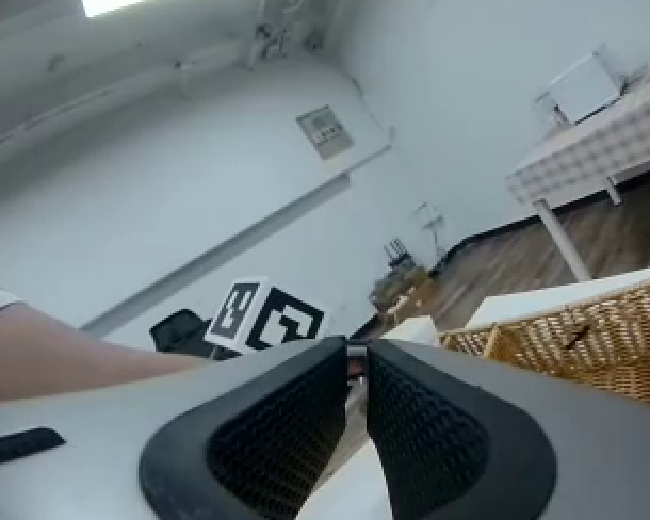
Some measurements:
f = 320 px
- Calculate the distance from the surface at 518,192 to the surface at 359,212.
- They're about 1.88 m apart.
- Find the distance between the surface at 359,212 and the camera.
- Approximately 3.18 m.
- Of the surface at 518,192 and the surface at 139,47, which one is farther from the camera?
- The surface at 139,47 is further away.
